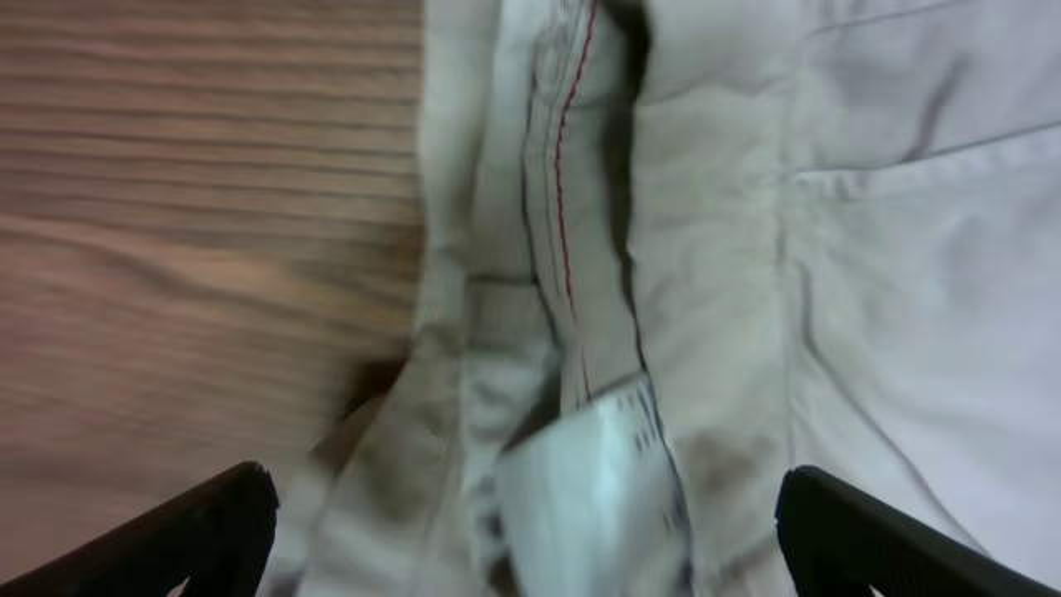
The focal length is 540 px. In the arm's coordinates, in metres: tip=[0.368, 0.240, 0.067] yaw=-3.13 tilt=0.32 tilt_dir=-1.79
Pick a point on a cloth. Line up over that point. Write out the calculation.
Cloth: pixel (741, 199)
Spot straight below the gripper: (509, 382)
Error right in the picture ≈ 0.071 m
Error up in the picture ≈ 0.055 m
Picture right, in the arm's axes = (cos(yaw), sin(yaw)) = (cos(-3.13), sin(-3.13)) = (-1.000, -0.012)
Picture up, in the arm's axes = (-sin(yaw), cos(yaw)) = (0.012, -1.000)
Move = error right × picture right + error up × picture up = 0.071 × (-1.000, -0.012) + 0.055 × (0.012, -1.000) = (-0.070, -0.056) m
Target = tip + move = (0.368, 0.240) + (-0.070, -0.056) = (0.298, 0.184) m
Distance to move = √((-0.070)² + (-0.056)²) = 0.090 m
Already lined up (within 0.02 m)? 0.090 ≥ 0.02, so no
